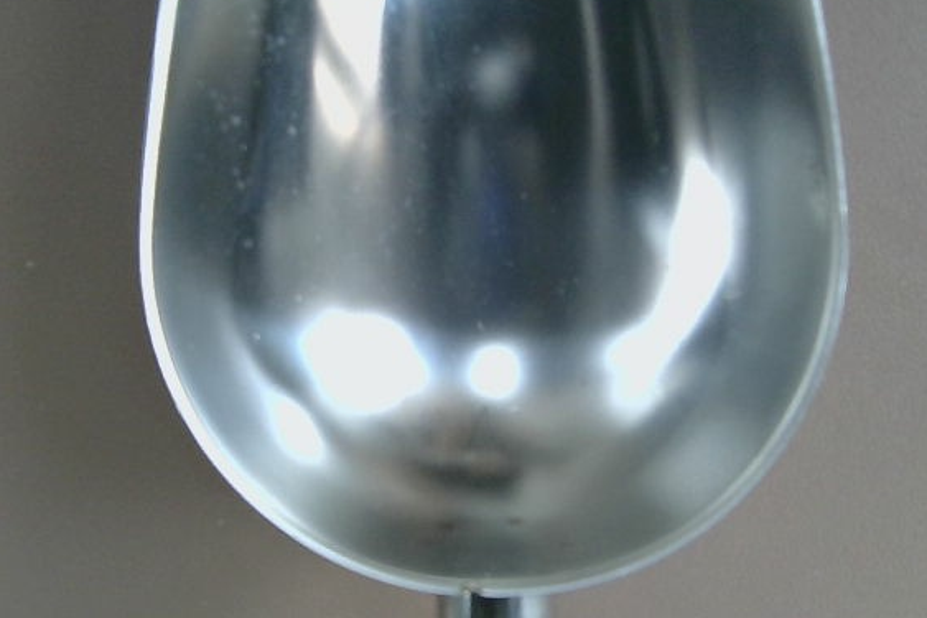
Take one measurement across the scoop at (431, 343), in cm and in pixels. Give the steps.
Physical size: about 11.6 cm
Edges: (153, 343), (829, 343)
Apparent size = 829 - 153 = 676 px
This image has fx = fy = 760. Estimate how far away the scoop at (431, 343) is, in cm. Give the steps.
Depth = focal length * physical size / apparent size = 760 * 11.6 / 676 = 13.0 cm
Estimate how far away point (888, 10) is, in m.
0.13
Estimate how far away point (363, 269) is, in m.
0.13
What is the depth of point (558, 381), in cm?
13.0
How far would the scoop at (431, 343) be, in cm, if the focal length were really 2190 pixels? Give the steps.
Depth = focal length * physical size / apparent size = 2190 * 11.6 / 676 = 37.6 cm
